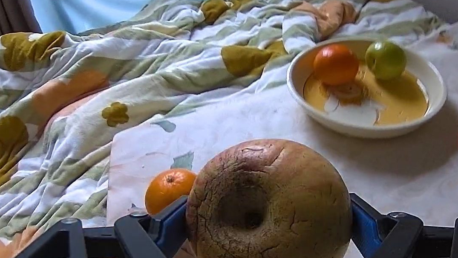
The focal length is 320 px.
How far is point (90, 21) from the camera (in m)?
1.297
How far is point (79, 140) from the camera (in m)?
0.614
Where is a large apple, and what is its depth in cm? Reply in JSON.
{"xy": [268, 214], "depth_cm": 10.8}
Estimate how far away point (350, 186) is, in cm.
28.5
